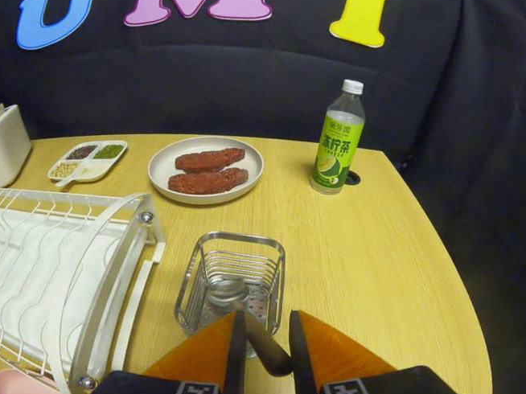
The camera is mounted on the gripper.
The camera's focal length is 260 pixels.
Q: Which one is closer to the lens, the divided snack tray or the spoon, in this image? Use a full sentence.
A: Of the divided snack tray and the spoon, the one in front from the camera's view is the spoon.
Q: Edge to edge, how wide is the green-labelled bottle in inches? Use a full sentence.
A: A gripper closing on the green-labelled bottle needs an opening of about 2.3 in.
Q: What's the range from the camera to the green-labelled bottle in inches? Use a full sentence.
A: The z-distance from the camera to the green-labelled bottle is 14.1 in.
